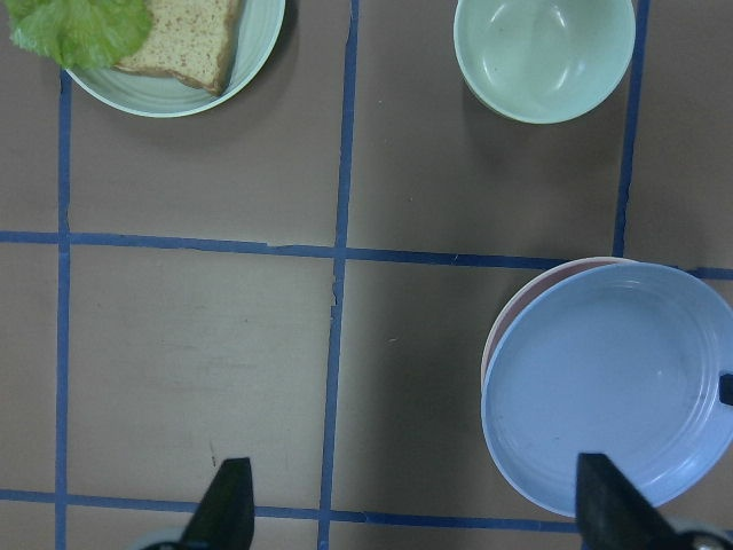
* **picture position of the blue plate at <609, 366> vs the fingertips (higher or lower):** higher
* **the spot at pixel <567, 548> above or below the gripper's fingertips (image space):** below
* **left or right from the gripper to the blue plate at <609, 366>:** right
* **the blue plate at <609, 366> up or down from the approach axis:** down
